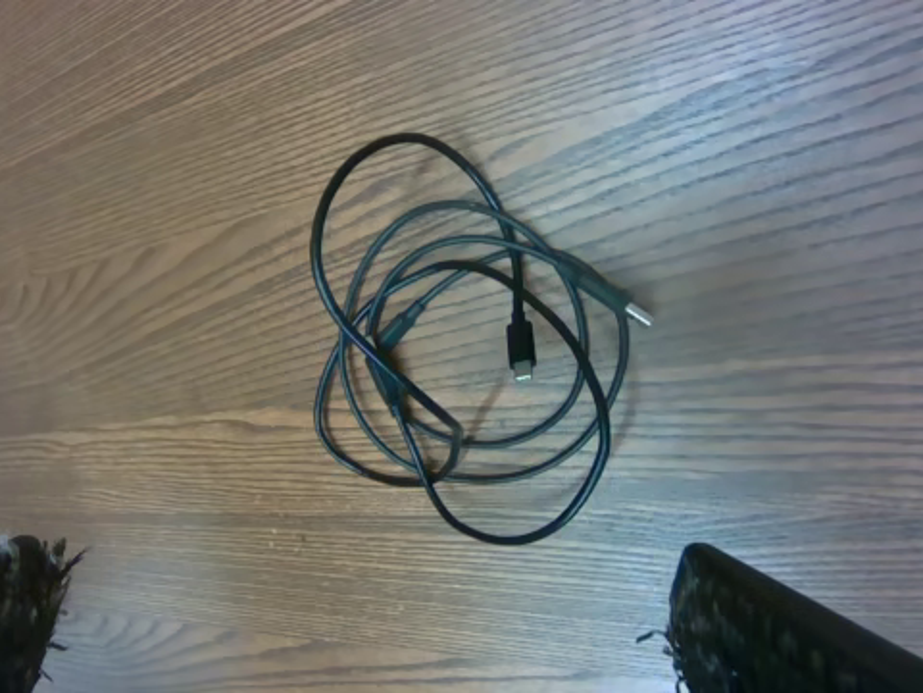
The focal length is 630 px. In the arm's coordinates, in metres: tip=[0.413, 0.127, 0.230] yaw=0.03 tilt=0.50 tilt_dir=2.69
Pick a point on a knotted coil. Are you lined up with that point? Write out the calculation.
Knotted coil: pixel (464, 337)
Going straight down, the gripper lands at: (586, 328)
Error right in the picture ≈ -0.062 m
Error up in the picture ≈ -0.011 m
Picture right, in the arm's axes = (cos(yaw), sin(yaw)) = (cos(0.03), sin(0.03)) = (1.000, 0.030)
Picture up, in the arm's axes = (-sin(yaw), cos(yaw)) = (-0.030, 1.000)
Move = error right * picture right + error up * picture up = -0.062 * (1.000, 0.030) + (-0.011) * (-0.030, 1.000) = (-0.062, -0.013) m
New position = tip + move = (0.413, 0.127) + (-0.062, -0.013) = (0.351, 0.114) m
Distance to move = sqrt((-0.062)^2 + (-0.013)^2) = 0.063 m
Lined up (within 0.02 m)? 0.063 >= 0.02, so no
